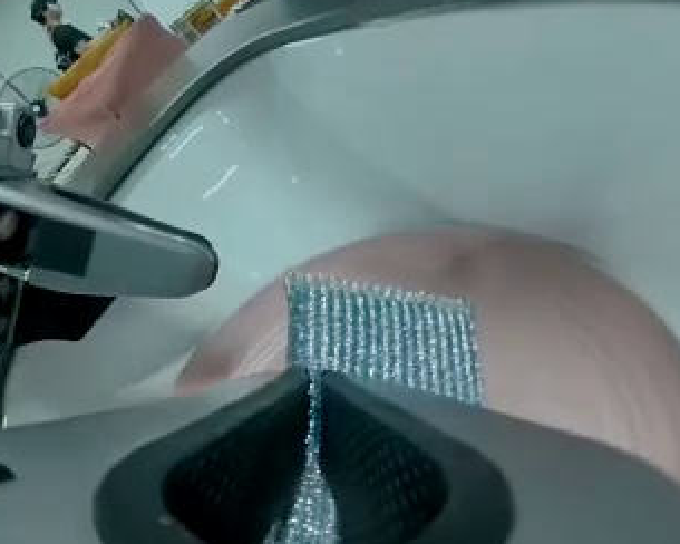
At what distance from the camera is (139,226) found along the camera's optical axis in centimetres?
13.1

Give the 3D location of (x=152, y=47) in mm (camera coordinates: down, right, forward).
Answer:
(-748, -637, 878)

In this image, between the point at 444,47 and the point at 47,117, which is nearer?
the point at 444,47

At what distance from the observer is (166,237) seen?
138 millimetres

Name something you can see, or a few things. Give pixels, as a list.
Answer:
- silver mesh scrubber [382, 340]

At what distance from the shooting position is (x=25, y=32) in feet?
6.960

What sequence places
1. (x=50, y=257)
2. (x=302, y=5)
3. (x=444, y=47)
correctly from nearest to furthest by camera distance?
1. (x=50, y=257)
2. (x=444, y=47)
3. (x=302, y=5)

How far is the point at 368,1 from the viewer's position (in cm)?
13.5

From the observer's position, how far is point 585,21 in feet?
0.283

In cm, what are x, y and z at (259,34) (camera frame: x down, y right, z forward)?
(-17.0, -5.6, 19.9)

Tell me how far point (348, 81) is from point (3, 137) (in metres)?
0.191

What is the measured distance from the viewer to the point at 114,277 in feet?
0.414

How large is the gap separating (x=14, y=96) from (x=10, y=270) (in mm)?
3749

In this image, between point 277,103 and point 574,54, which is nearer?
point 574,54

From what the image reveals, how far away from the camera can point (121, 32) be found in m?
0.784

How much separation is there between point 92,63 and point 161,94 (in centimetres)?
99.6

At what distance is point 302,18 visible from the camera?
0.172 metres

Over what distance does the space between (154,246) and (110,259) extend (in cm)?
2.0
